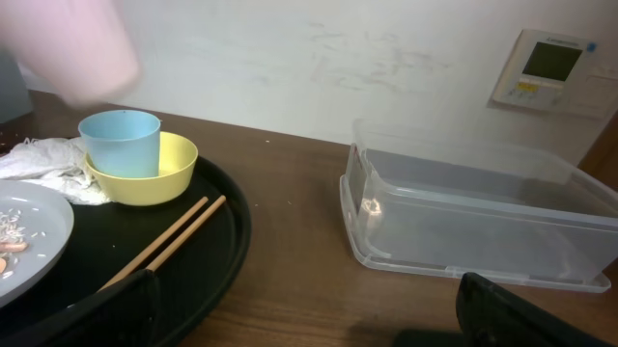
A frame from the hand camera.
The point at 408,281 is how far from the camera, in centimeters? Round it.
roughly 33cm
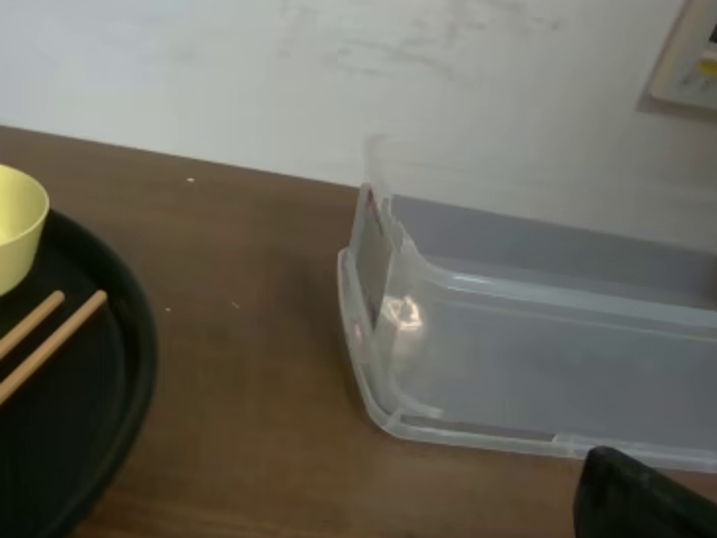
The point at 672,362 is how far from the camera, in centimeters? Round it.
roughly 34cm
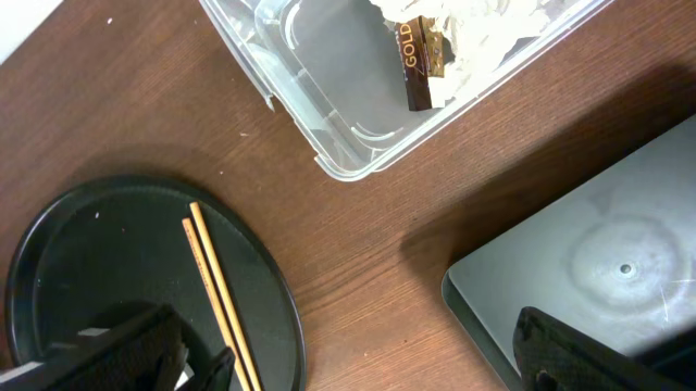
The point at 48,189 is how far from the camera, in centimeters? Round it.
roughly 40cm
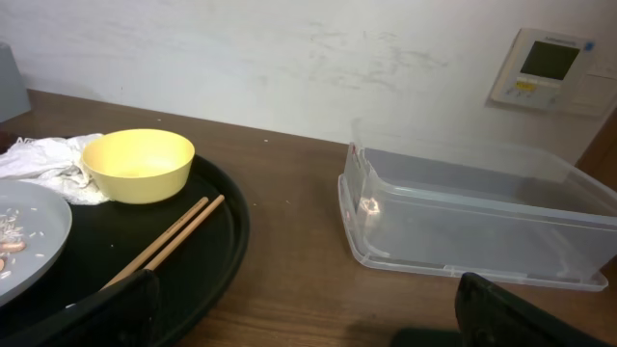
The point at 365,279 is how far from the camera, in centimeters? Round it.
roughly 33cm
